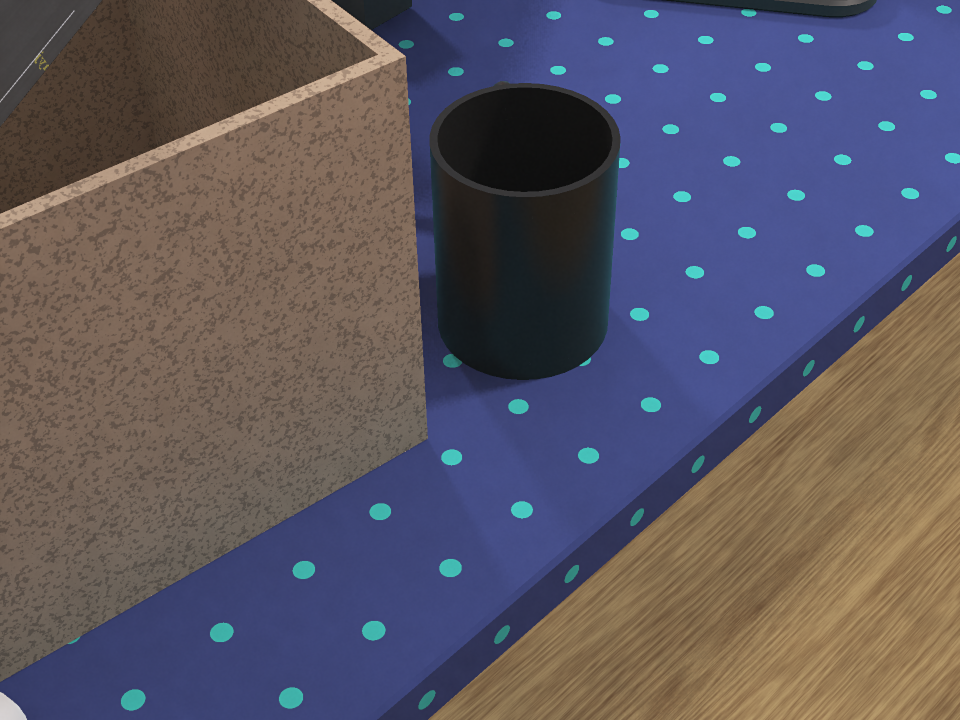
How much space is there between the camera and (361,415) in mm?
513

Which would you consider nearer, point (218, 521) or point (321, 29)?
point (321, 29)

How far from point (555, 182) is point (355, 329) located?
136 mm

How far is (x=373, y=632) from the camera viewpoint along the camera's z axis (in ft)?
1.593

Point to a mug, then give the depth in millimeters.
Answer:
[524,245], 520 millimeters

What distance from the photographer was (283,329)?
46.2cm

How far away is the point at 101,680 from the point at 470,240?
0.200 metres

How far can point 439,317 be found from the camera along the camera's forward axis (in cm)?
58.1

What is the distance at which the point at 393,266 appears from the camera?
47.8 cm

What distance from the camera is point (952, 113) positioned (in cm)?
69.3

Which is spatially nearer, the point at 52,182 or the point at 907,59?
the point at 52,182

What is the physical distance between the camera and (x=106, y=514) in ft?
1.507

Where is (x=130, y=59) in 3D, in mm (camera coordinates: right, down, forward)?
(-146, -126, 601)

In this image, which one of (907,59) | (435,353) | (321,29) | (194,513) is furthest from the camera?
(907,59)

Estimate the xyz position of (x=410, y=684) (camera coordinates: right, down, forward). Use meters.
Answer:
(-0.023, 0.107, 0.472)

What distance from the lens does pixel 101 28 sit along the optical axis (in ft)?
1.916

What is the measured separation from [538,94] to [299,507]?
0.182m

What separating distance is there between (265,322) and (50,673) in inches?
5.49
